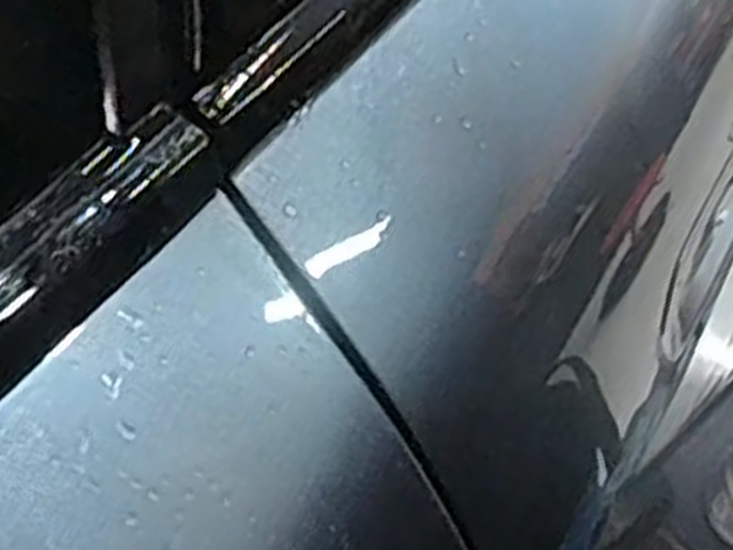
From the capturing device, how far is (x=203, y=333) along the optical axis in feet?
0.94

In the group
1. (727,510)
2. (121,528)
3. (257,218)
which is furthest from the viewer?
(727,510)

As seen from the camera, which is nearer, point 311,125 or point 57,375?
point 57,375

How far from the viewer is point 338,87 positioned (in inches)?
12.50

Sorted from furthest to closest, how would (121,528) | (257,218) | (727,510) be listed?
1. (727,510)
2. (257,218)
3. (121,528)

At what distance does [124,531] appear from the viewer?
0.27 m

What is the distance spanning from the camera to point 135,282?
0.28 meters

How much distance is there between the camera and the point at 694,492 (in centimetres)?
102.0

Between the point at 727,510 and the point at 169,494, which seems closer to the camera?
the point at 169,494

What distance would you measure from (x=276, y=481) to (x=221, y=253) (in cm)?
6.6

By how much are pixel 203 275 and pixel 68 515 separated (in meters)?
0.07

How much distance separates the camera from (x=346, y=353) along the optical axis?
30.3 cm

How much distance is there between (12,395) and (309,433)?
80 millimetres

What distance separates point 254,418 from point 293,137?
0.08m

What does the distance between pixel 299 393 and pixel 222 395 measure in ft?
0.07

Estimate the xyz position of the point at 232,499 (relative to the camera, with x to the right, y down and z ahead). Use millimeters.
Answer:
(-36, 61, 283)

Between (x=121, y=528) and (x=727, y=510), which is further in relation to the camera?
(x=727, y=510)

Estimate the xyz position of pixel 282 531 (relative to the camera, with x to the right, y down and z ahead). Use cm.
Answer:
(-2.3, 7.1, 28.9)

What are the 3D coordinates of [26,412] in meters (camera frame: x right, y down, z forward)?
(-0.085, 0.035, 0.267)

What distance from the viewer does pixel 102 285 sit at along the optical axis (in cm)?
28.1

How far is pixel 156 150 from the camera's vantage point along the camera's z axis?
0.948 ft

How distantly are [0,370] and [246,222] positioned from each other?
0.08 metres

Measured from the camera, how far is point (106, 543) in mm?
269
